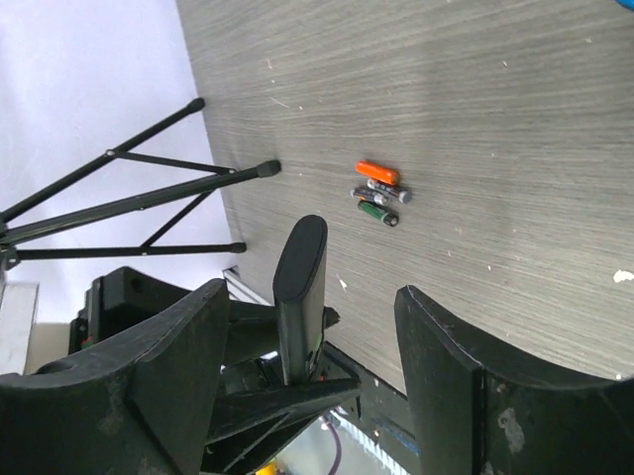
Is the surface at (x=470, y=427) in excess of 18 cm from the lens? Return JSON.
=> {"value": false}
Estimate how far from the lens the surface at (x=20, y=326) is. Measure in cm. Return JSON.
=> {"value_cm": 13.8}
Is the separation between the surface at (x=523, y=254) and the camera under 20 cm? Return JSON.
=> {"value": false}
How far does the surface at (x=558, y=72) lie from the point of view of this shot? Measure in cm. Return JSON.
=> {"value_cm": 21.7}
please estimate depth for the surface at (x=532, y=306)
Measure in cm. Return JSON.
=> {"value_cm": 27.4}
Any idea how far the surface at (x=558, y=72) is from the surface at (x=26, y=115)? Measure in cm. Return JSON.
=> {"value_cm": 66.9}
